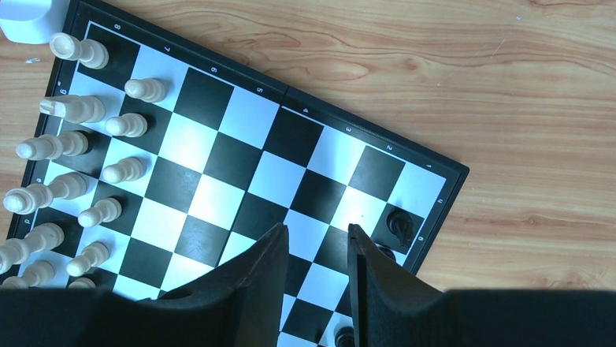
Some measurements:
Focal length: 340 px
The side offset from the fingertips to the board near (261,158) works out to 4.2 cm left.
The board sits 23.4 cm from the camera.
